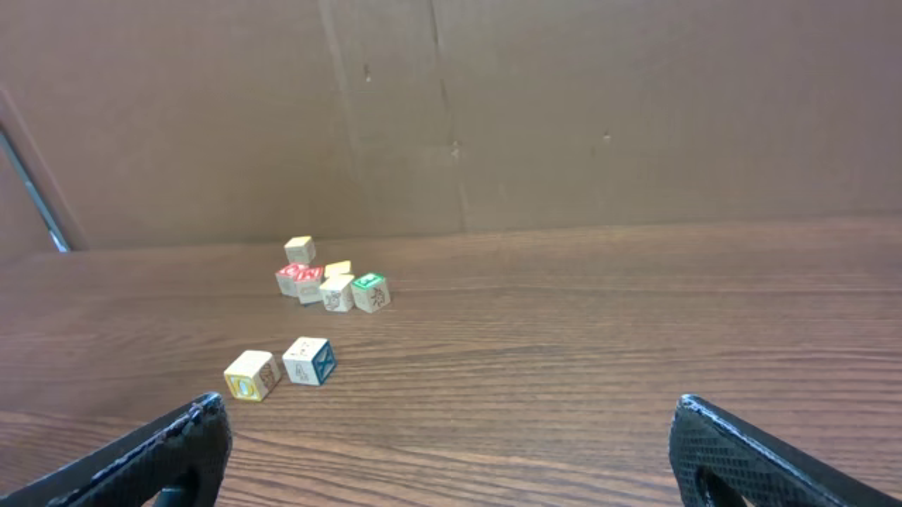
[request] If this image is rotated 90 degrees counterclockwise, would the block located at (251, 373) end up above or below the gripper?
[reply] Below.
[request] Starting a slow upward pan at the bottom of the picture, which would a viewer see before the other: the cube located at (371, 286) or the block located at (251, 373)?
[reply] The block.
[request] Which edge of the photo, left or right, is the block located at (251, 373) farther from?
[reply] Right.
